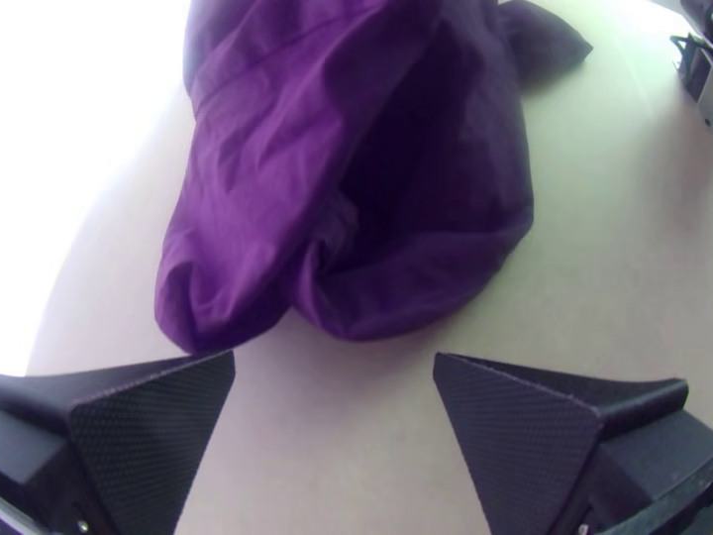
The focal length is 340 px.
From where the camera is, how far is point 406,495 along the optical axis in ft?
0.463

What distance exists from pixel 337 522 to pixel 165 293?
14.2 cm

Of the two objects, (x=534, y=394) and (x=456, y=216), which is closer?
(x=534, y=394)

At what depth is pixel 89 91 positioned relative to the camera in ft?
1.340

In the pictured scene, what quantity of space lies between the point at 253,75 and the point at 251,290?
3.59 inches

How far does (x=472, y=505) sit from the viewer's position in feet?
0.427

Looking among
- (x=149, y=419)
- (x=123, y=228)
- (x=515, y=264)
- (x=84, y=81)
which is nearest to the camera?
(x=149, y=419)

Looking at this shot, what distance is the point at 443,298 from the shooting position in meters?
0.145

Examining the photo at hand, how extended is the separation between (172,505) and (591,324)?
0.193m

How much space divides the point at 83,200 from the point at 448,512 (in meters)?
0.529

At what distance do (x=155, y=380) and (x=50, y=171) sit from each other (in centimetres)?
60.4

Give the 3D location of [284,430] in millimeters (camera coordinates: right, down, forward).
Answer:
(-39, 90, 171)

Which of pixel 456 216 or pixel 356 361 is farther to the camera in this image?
pixel 356 361

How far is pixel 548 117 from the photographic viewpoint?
20.3cm

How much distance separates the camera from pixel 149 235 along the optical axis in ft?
0.888

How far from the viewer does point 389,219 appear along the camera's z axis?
0.467ft

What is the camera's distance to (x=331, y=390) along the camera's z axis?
174 mm

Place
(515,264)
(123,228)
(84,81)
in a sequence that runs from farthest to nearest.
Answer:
(84,81) > (123,228) > (515,264)

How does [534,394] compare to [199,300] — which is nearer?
[534,394]

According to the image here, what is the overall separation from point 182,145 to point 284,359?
26.5 centimetres

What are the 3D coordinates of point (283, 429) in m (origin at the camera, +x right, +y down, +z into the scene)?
(-0.039, 0.090, 0.171)

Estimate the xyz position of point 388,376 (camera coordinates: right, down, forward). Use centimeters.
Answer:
(1.7, 5.6, 16.9)

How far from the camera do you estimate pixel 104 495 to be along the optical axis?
39 mm
